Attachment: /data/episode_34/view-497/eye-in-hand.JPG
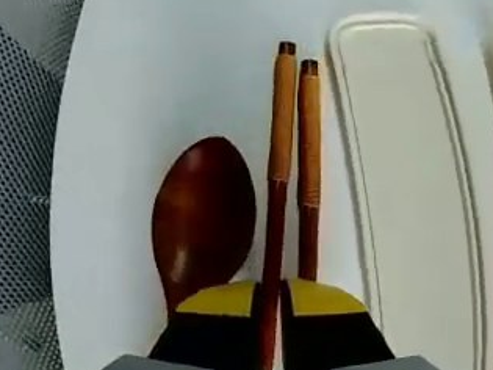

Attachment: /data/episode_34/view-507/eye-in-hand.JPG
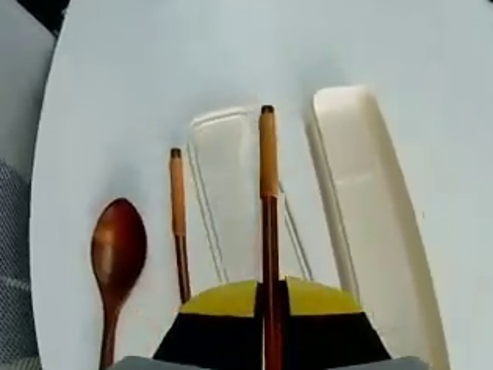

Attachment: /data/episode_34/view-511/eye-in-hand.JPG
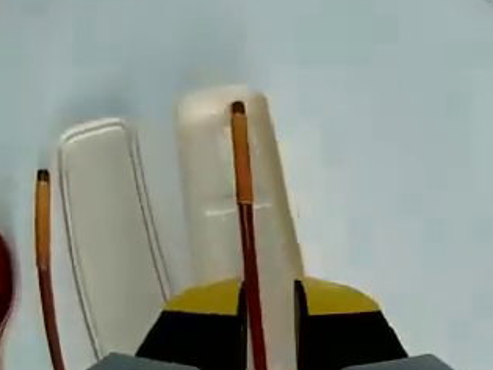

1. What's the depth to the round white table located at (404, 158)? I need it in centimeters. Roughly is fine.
20 centimeters.
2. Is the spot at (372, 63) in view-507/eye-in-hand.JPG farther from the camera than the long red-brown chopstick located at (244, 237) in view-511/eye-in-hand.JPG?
Yes.
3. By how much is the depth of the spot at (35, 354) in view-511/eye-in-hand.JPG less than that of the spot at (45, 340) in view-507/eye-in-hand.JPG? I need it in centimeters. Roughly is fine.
3 centimeters.
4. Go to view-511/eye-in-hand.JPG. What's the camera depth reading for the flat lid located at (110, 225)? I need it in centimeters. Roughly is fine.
18 centimeters.
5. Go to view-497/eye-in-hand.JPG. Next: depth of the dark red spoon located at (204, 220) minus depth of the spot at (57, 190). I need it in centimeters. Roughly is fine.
-2 centimeters.
